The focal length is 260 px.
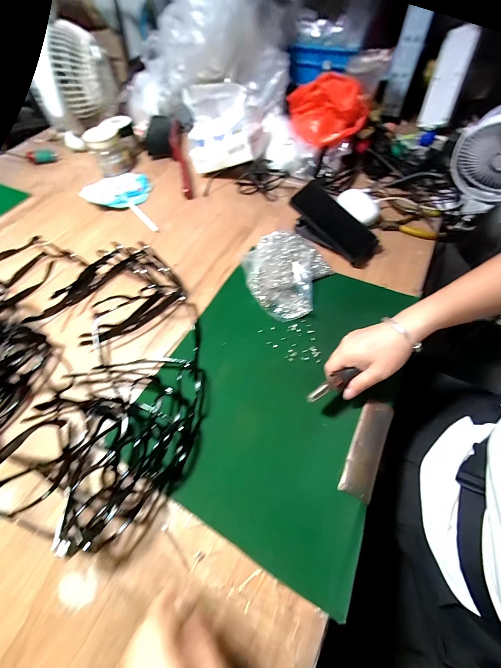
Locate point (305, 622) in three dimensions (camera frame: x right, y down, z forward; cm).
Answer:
(5.3, 27.8, 25.5)

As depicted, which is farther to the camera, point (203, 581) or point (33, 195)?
point (33, 195)

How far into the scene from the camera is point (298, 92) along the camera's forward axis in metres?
0.670

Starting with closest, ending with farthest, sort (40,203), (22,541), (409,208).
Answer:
(22,541) → (409,208) → (40,203)

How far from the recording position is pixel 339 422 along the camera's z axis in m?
0.346

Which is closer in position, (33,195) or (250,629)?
(250,629)

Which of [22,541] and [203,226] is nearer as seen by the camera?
[22,541]

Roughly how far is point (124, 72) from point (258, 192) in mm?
1176

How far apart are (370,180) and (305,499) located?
64.0 cm

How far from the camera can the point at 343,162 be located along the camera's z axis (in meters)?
0.642

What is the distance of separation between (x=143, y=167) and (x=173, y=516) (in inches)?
31.85

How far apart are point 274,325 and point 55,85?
836 millimetres

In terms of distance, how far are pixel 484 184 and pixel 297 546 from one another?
0.732 m

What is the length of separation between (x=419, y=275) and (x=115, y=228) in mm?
632

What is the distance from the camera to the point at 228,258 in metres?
0.521

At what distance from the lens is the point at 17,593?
0.278 meters

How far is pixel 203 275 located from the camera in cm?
50.0

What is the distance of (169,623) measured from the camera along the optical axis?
0.691 ft

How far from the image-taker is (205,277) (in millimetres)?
497

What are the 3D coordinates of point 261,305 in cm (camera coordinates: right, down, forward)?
(1.8, -4.7, 44.1)

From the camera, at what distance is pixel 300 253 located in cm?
46.6

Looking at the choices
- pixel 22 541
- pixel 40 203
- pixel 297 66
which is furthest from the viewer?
pixel 297 66

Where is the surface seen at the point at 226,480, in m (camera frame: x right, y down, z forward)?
(-0.028, 0.173, 0.314)
